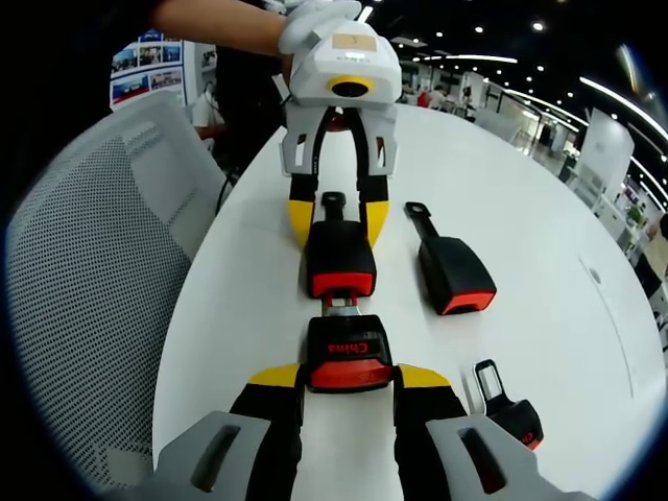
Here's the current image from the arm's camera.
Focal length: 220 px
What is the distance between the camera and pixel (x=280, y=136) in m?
0.490m
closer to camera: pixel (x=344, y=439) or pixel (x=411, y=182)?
pixel (x=344, y=439)
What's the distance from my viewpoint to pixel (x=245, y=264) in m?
0.196m
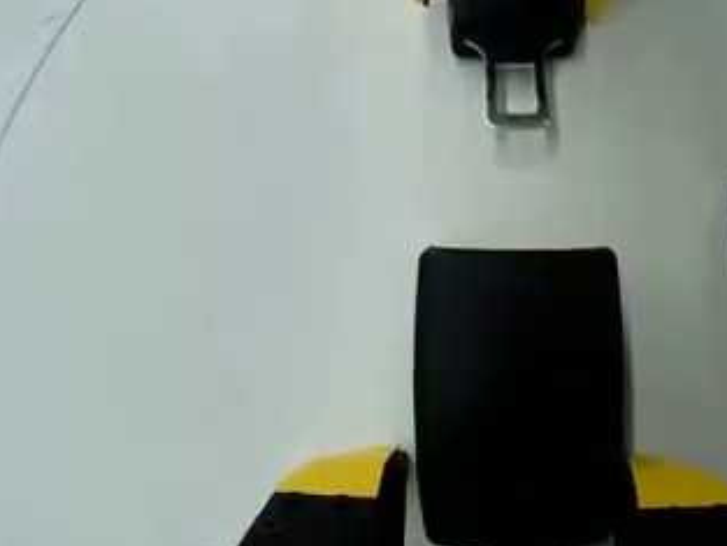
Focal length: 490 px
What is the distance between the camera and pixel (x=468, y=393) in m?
0.107m
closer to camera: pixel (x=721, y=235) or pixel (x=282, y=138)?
pixel (x=721, y=235)
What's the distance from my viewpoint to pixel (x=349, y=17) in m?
0.204m
